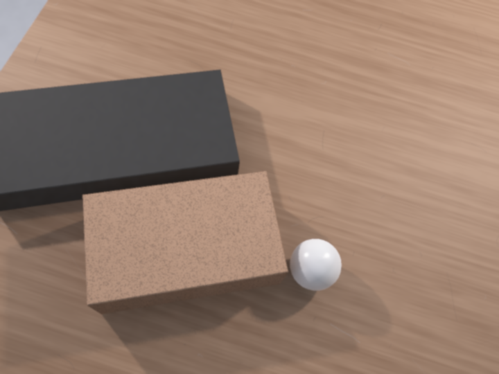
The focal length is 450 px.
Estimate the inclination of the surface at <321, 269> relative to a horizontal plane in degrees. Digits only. 24
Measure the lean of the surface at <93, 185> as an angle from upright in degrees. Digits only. 0
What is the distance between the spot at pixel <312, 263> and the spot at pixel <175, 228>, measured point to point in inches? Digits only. 4.4
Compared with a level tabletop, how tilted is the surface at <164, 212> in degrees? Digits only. 0
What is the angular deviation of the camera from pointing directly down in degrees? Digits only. 24
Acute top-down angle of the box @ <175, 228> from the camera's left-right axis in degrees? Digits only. 10
